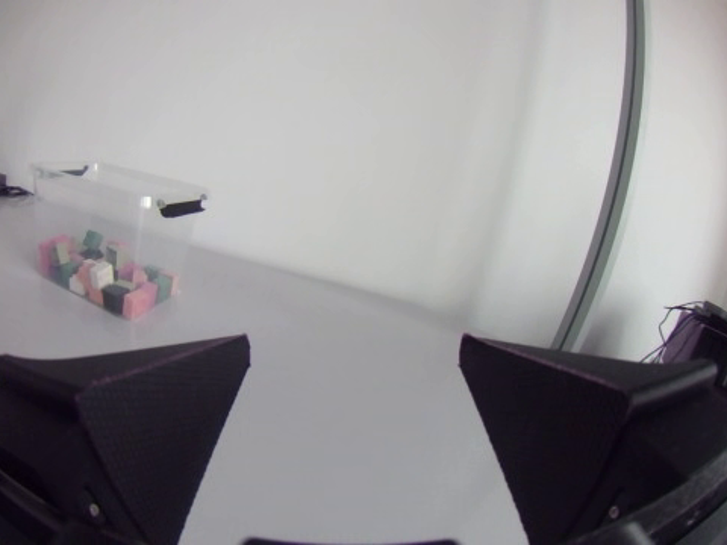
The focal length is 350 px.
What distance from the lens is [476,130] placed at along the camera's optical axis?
2.444ft

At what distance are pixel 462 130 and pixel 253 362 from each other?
2.205 feet

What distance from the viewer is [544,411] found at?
0.198 feet

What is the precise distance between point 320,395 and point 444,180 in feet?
1.910

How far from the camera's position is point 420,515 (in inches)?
9.68

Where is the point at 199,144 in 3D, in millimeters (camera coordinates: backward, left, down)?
(-712, 391, -301)

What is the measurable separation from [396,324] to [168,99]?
2.471ft

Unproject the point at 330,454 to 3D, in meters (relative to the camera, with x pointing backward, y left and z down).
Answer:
(-0.299, 0.031, 0.176)

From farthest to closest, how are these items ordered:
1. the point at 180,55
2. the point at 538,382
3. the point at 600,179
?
1. the point at 600,179
2. the point at 180,55
3. the point at 538,382

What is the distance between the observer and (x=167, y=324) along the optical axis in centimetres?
41.8

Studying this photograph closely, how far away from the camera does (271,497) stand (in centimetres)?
23.0

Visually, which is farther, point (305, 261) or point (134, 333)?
point (305, 261)

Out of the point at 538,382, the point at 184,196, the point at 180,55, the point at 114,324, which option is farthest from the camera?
the point at 180,55

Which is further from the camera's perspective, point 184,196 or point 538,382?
point 184,196

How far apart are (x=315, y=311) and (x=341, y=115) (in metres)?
0.435

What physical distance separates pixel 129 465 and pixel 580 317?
77.6cm

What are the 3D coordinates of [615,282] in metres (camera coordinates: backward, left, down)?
(-0.900, -0.816, 0.043)

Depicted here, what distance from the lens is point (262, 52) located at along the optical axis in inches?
25.94

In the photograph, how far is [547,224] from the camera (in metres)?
0.822

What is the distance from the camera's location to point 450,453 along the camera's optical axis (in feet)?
1.110

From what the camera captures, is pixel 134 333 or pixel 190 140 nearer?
pixel 134 333

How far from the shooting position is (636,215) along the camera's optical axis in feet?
2.756

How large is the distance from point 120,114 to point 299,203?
1.833 ft
